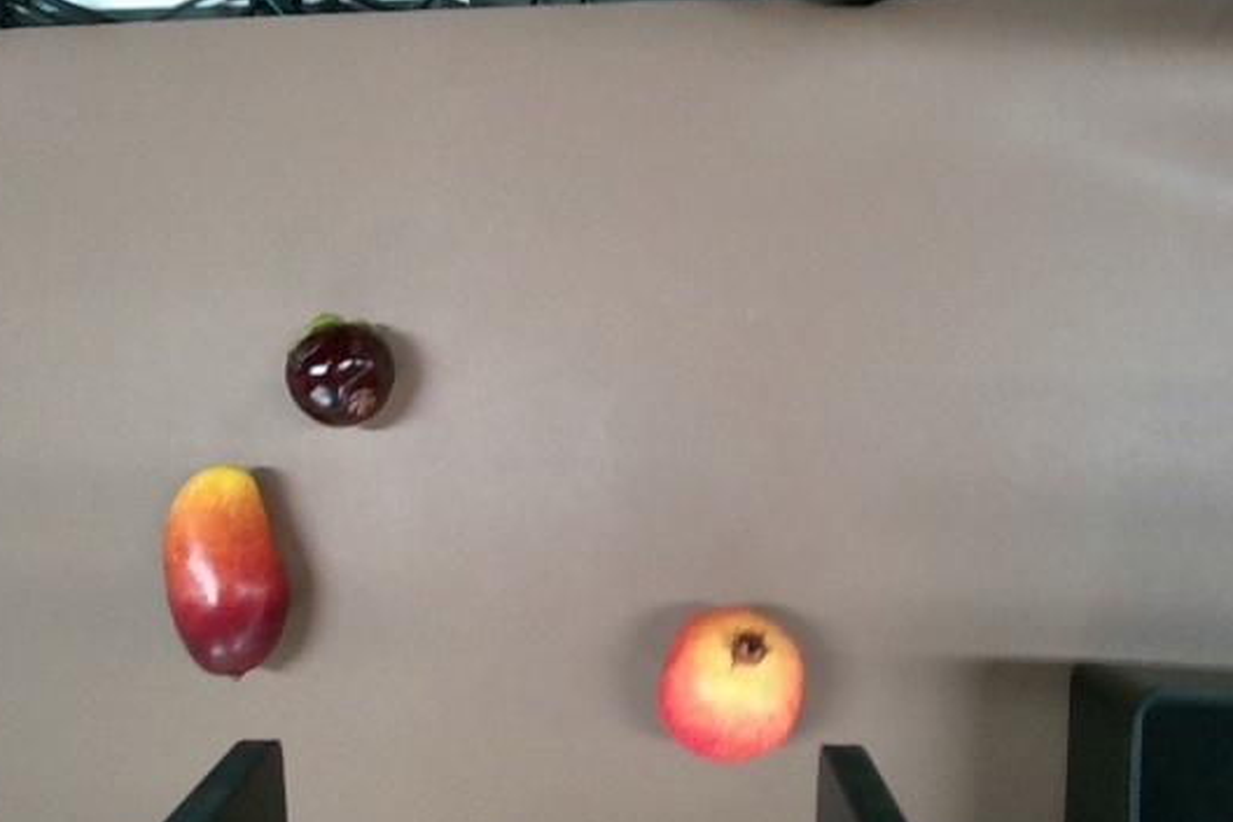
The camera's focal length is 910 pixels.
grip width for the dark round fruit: 5.6 cm
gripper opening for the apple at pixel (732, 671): 7.2 cm
